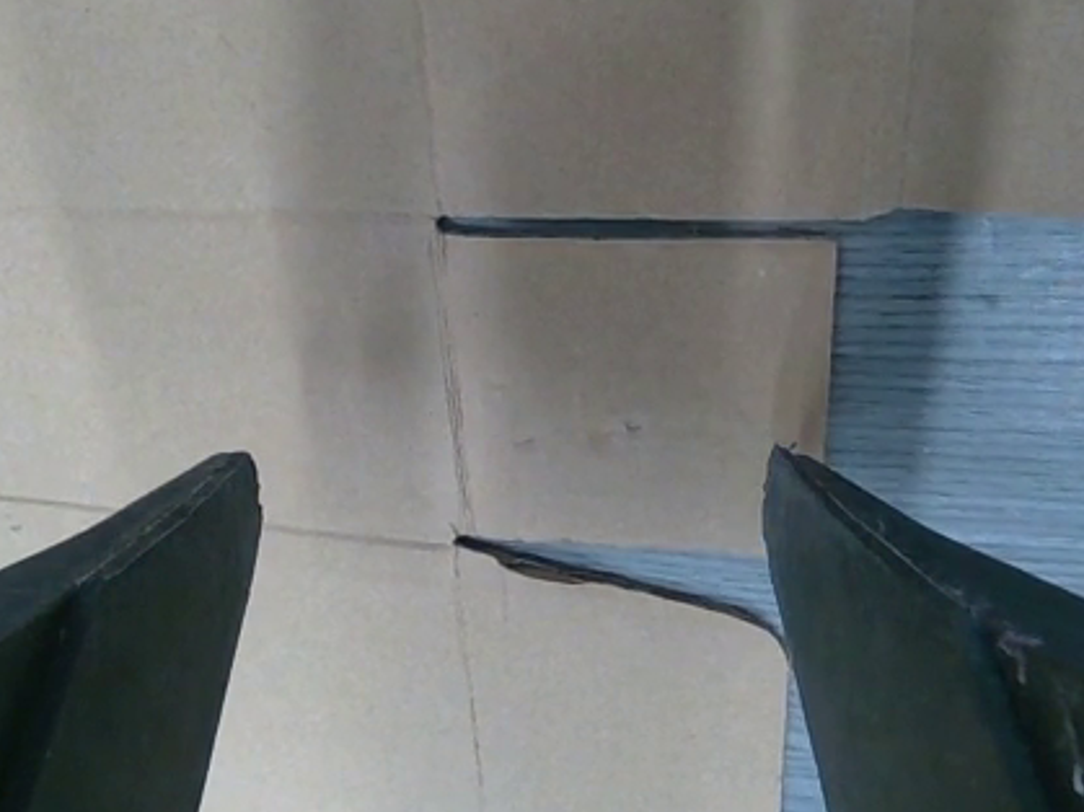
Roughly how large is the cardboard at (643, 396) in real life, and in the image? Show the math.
Real size ≈ 5.7 cm
Edges: (458, 395), (825, 398)
Apparent size = √((825 − 458)² + (398 − 395)²) = 367 px
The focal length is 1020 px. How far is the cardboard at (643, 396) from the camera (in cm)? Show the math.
Distance from the camera = focal length × real size ÷ apparent size = 1020 × 5.7 ÷ 367 = 15.8 cm
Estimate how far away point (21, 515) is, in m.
0.20
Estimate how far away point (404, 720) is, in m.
0.20
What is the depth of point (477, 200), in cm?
15.0
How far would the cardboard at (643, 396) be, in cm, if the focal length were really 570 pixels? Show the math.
Distance from the camera = focal length × real size ÷ apparent size = 570 × 5.7 ÷ 367 = 8.9 cm
